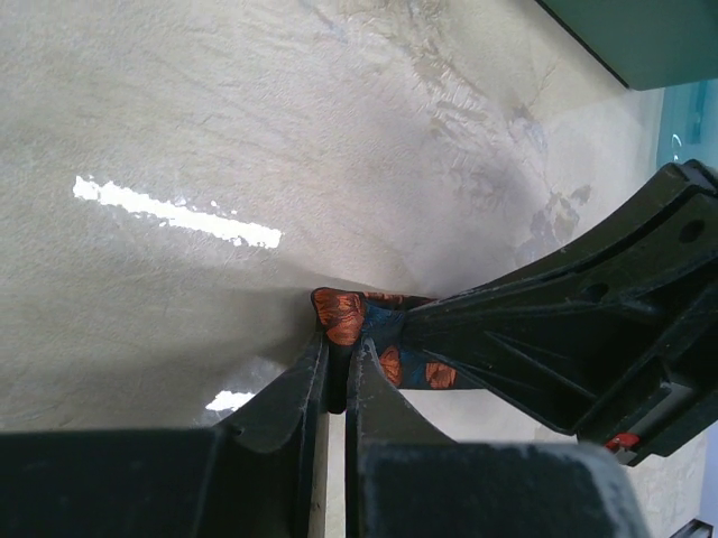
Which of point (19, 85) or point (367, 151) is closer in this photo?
point (19, 85)

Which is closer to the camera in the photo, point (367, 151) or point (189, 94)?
point (189, 94)

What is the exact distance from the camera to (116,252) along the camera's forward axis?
12.5cm

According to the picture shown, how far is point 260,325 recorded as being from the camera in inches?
6.19

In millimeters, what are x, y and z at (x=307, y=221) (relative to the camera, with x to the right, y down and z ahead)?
(-22, -20, 167)

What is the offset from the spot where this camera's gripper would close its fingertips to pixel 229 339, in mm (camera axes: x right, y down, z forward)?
(-39, -2, 1)

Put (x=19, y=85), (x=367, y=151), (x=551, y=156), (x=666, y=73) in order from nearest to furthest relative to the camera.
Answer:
(x=19, y=85) < (x=367, y=151) < (x=551, y=156) < (x=666, y=73)

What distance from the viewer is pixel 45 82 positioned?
112 millimetres

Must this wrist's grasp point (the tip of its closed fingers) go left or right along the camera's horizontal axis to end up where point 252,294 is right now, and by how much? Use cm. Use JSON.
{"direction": "left", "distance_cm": 3.2}

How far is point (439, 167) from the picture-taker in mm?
216

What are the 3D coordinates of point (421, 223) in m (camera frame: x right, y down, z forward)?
(0.026, -0.023, 0.209)

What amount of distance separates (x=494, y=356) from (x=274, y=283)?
9.4cm

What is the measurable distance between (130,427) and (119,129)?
89 mm

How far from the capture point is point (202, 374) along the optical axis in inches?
5.67

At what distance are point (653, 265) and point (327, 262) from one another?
0.369 ft

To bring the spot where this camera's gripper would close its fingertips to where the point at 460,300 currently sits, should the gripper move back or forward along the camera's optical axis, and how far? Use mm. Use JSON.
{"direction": "forward", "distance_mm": 31}

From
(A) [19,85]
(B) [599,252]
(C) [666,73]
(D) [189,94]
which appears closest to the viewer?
(A) [19,85]

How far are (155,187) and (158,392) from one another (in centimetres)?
6.3

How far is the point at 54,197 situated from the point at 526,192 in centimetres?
24.2

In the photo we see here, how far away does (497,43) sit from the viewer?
0.242 metres

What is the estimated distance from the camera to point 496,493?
3.1 centimetres

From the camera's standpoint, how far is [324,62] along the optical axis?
0.168 m

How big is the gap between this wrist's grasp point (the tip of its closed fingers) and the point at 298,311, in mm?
28

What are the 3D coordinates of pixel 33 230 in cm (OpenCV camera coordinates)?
(-8.7, -1.1, 11.2)

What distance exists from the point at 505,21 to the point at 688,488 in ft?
0.894

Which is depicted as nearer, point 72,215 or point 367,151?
point 72,215

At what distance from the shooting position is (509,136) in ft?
0.839
